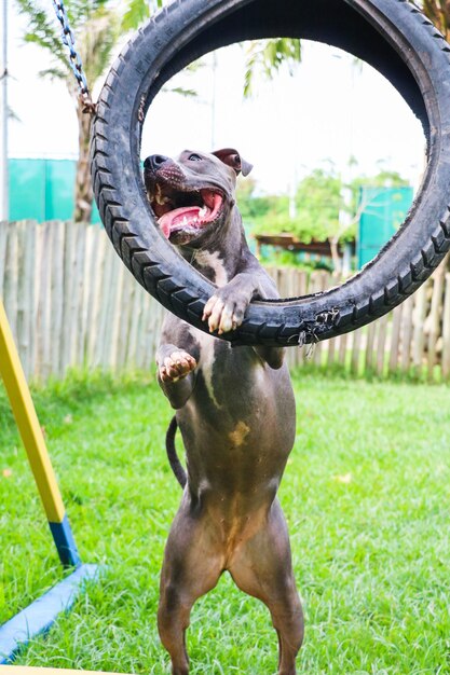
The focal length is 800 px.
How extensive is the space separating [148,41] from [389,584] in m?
2.88

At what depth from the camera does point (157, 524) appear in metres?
4.56

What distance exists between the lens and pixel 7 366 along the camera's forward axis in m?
3.58

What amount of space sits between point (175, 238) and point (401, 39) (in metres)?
0.82

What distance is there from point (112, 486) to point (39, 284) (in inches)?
120

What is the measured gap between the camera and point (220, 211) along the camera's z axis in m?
2.34

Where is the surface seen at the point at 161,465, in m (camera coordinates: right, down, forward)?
(-0.46, 0.92, 5.77)

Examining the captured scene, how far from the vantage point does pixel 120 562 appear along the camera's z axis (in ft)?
13.3

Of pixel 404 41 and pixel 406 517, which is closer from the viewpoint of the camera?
pixel 404 41

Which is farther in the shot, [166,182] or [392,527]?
[392,527]

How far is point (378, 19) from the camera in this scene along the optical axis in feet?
7.15

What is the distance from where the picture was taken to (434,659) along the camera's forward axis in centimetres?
322

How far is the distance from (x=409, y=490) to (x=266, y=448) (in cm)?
306

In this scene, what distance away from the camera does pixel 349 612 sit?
3646mm

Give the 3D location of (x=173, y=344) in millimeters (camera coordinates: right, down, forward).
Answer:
(-159, 21, 2459)

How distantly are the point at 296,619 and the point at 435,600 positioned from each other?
1.41 m

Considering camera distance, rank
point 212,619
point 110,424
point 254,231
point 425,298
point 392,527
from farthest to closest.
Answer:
point 254,231, point 425,298, point 110,424, point 392,527, point 212,619

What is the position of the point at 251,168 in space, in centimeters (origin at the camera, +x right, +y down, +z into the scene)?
(9, -55, 263)

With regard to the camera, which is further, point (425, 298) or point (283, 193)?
point (283, 193)

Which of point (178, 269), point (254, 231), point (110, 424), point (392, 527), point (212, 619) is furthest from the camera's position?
point (254, 231)

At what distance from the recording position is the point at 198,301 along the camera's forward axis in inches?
82.8

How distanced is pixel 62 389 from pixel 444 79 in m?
5.85

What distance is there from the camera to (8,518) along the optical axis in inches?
182
